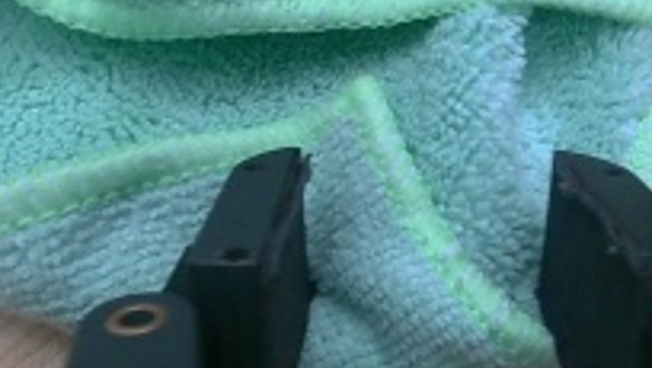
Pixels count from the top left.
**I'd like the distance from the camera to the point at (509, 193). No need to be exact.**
95 mm

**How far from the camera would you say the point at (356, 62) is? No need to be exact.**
108 mm

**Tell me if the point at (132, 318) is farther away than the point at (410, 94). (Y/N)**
N

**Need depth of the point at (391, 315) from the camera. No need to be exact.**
90 mm

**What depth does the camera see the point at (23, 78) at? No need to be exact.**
115 mm

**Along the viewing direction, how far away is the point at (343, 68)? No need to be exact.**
108 mm

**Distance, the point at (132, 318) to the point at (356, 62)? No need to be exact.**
54 mm

